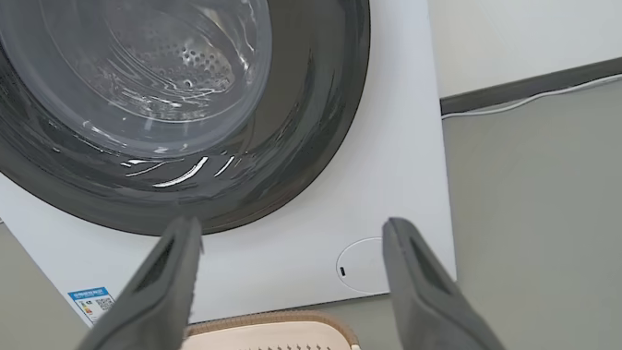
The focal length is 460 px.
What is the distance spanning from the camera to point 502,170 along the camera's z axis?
3.302 feet

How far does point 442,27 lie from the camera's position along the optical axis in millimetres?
1212

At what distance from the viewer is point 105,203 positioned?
58.8 cm

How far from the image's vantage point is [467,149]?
1116mm

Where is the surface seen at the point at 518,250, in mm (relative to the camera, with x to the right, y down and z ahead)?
(353, 130, 793)

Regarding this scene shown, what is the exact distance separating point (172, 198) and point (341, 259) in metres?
0.276

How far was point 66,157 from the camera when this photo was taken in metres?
0.576

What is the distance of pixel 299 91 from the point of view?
0.521 m

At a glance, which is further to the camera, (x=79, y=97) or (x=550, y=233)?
(x=550, y=233)

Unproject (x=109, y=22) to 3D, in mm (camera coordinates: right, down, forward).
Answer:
(-240, -181, 533)

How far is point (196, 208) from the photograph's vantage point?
57.8 cm

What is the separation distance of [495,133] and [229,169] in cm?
80.9

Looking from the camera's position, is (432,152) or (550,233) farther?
(550,233)

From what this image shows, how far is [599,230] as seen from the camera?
2.577 feet

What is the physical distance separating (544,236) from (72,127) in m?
0.768

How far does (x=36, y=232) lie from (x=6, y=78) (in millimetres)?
240

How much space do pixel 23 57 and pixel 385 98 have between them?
17.53 inches

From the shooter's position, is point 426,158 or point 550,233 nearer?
point 426,158

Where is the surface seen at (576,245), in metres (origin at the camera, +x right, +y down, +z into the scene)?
(0.437, 0.116, 0.769)

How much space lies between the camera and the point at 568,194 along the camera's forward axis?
2.913ft

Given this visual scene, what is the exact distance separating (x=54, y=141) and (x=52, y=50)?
114 millimetres
